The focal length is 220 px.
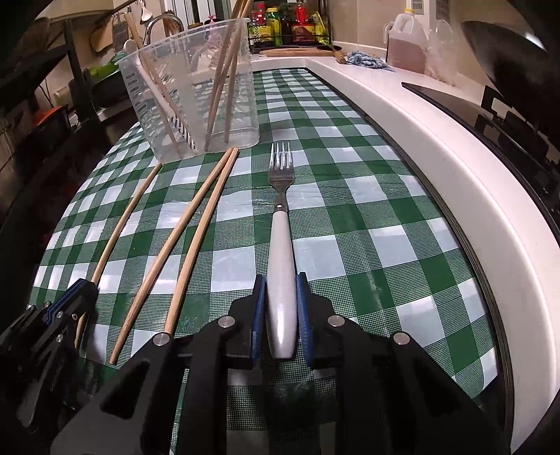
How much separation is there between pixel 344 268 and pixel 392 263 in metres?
0.036

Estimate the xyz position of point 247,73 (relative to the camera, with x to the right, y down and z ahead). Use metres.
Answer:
(-0.033, -0.160, 0.177)

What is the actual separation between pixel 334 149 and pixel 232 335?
210 mm

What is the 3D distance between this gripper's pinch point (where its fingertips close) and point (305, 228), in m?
0.049

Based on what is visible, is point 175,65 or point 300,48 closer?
point 175,65

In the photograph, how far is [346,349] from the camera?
0.204 ft

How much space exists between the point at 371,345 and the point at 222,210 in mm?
150

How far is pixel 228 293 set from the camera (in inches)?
5.10

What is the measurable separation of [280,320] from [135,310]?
10.2cm

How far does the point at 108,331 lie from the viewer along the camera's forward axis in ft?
0.355

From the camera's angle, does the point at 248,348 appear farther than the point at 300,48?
No

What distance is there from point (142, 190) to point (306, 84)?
43.0cm

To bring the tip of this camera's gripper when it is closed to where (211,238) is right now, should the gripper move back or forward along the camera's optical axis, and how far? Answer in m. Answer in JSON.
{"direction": "forward", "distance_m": 0.029}

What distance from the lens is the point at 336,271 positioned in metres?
0.133

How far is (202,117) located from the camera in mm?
207

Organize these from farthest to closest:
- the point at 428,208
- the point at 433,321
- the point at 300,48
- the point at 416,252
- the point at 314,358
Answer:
the point at 300,48
the point at 428,208
the point at 416,252
the point at 433,321
the point at 314,358

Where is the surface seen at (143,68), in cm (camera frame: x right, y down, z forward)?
(-14.3, -16.9, 14.3)

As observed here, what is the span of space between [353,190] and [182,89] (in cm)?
20.4

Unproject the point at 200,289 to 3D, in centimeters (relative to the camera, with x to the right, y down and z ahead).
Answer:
(-5.2, 4.0, 13.2)

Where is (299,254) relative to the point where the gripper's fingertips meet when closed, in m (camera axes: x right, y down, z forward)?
(0.012, -0.020, 0.014)

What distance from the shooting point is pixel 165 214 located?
17.9 centimetres

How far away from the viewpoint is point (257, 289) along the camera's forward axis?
10.6 centimetres

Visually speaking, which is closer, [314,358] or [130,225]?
[314,358]

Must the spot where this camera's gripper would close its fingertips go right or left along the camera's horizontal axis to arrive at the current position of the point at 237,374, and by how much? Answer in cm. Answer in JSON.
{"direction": "left", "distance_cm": 2.4}

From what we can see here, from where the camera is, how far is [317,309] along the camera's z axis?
8.8cm

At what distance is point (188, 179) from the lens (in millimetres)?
209

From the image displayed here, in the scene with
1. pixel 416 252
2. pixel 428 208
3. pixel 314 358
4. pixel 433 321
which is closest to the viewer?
pixel 314 358
